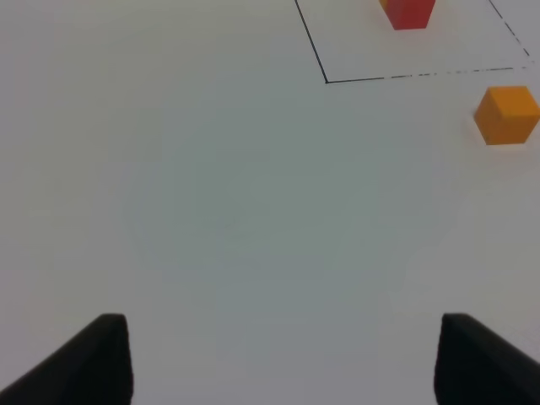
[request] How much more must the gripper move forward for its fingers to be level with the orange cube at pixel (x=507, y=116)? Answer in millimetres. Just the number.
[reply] 332
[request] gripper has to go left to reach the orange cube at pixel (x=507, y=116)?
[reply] No.
